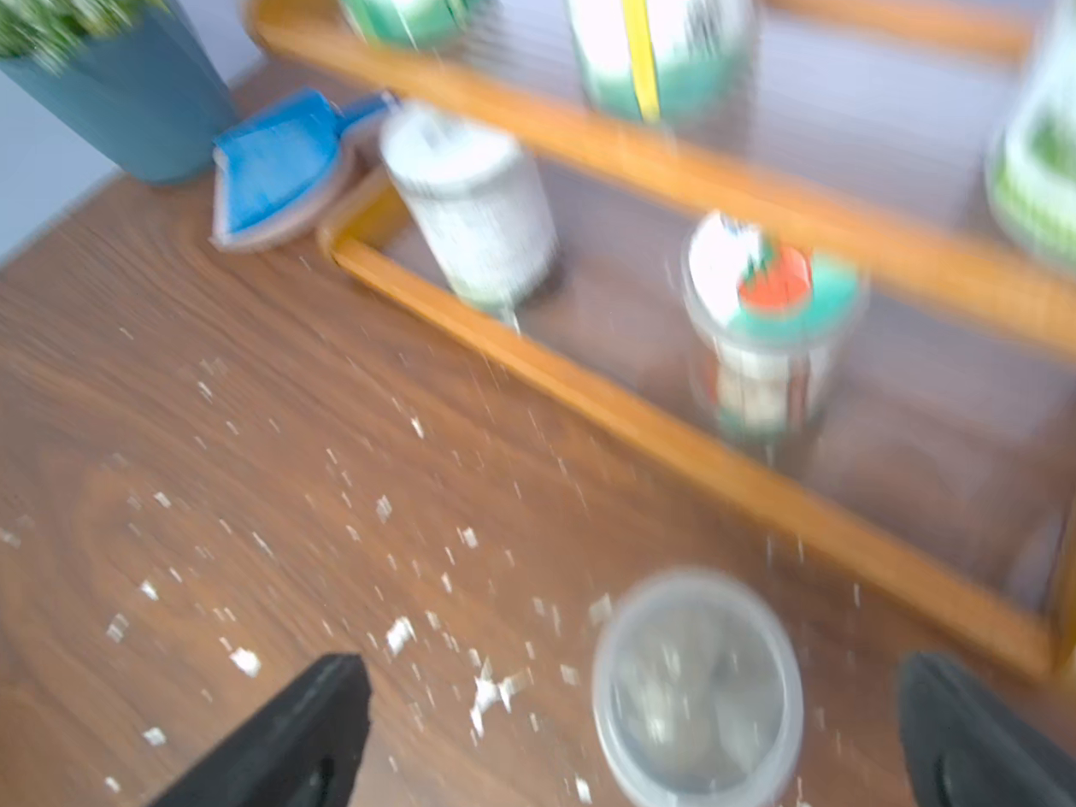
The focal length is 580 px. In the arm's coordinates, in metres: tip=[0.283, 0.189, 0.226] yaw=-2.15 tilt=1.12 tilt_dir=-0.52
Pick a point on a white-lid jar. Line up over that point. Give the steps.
White-lid jar: pixel (465, 173)
Where the gripper would land: (638, 761)
Gap right in the picture ~ -0.083 m
Gap up in the picture ~ 0.243 m
Picture right, in the arm's axes = (cos(yaw), sin(yaw)) = (cos(-2.15), sin(-2.15)) = (-0.547, -0.837)
Picture up, in the arm's axes = (-sin(yaw), cos(yaw)) = (0.837, -0.547)
Move = gap right * picture right + gap up * picture up = -0.083 * (-0.547, -0.837) + 0.243 * (0.837, -0.547) = (0.249, -0.063) m
New position = tip + move = (0.283, 0.189) + (0.249, -0.063) = (0.532, 0.126) m
Length of the move = sqrt(0.249**2 + (-0.063)**2) = 0.257 m
Already lined up (within 0.02 m)? 0.257 >= 0.02, so no
